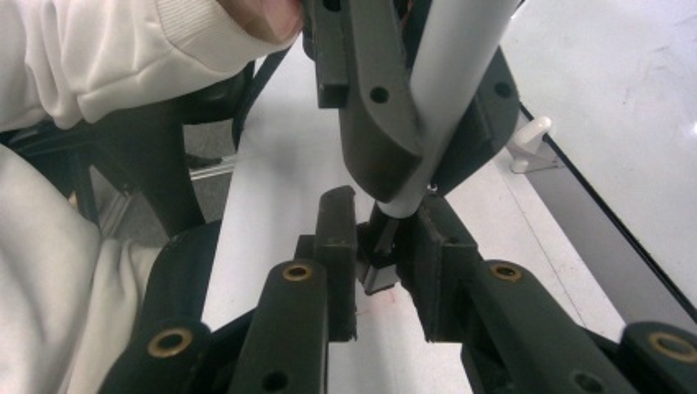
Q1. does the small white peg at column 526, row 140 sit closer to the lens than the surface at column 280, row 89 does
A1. yes

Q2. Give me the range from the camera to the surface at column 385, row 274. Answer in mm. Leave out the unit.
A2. 96

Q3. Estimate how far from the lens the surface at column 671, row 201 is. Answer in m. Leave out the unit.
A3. 0.153

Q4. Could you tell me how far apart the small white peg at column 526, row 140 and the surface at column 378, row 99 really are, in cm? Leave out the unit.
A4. 16.8

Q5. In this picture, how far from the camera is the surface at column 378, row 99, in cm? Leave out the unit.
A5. 8.4

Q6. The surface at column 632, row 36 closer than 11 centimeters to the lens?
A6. no

